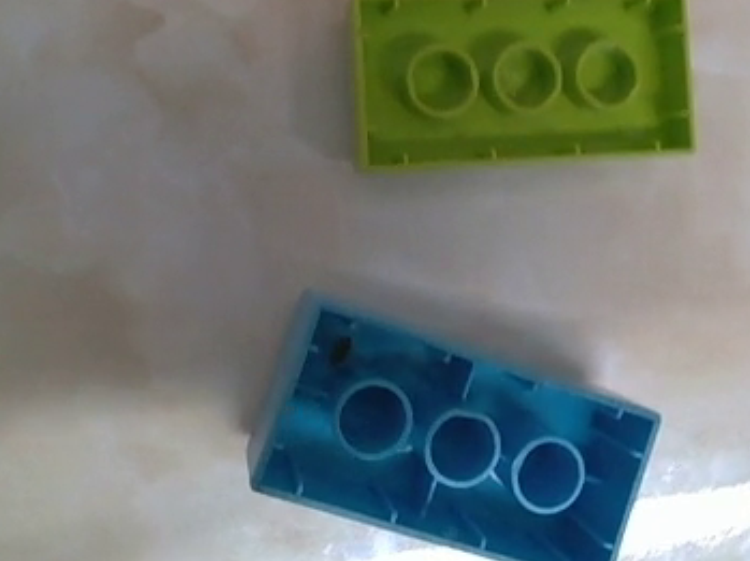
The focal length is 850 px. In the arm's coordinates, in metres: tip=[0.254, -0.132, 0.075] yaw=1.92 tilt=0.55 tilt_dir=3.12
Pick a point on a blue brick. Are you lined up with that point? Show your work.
Blue brick: pixel (392, 428)
Where the gripper would land: (315, 391)
Gap right in the image: about 0.012 m
Gap up in the image: about -0.005 m
Image right, in the arm's axes = (cos(yaw), sin(yaw)) = (cos(1.92), sin(1.92)) = (-0.342, 0.940)
Image up, in the arm's axes = (-sin(yaw), cos(yaw)) = (-0.940, -0.342)
Move = gap right * image right + gap up * image up = 0.012 * (-0.342, 0.940) + (-0.005) * (-0.940, -0.342) = (0.001, 0.013) m
Goal = tip + move = (0.254, -0.132) + (0.001, 0.013) = (0.255, -0.119) m
Distance to move = sqrt(0.001^2 + 0.013^2) = 0.013 m
Lined up (within 0.02 m)? 0.013 < 0.02, so yes
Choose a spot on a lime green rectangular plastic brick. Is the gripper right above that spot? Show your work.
Lime green rectangular plastic brick: pixel (471, 78)
Where the gripper would land: (315, 391)
Gap right in the image: about 0.027 m
Gap up in the image: about 0.054 m
Image right, in the arm's axes = (cos(yaw), sin(yaw)) = (cos(1.92), sin(1.92)) = (-0.342, 0.940)
Image up, in the arm's axes = (-sin(yaw), cos(yaw)) = (-0.940, -0.342)
Move = gap right * image right + gap up * image up = 0.027 * (-0.342, 0.940) + 0.054 * (-0.940, -0.342) = (-0.060, 0.007) m
Goal = tip + move = (0.254, -0.132) + (-0.060, 0.007) = (0.194, -0.125) m
Distance to move = sqrt((-0.060)^2 + 0.007^2) = 0.060 m
Lined up (within 0.02 m)? 0.060 >= 0.02, so no
